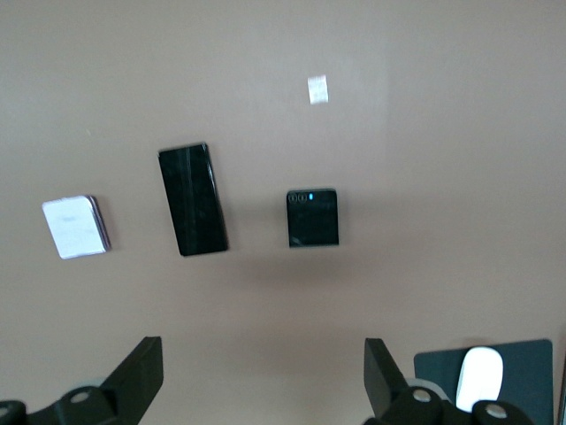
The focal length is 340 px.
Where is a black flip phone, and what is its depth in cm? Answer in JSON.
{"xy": [312, 218], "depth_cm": 47.9}
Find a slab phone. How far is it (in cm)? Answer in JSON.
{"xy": [193, 201], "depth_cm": 48.9}
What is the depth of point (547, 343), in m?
0.514
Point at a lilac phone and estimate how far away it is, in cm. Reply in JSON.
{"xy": [74, 227], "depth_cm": 50.1}
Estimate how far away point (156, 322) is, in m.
0.544
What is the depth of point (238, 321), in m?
0.536
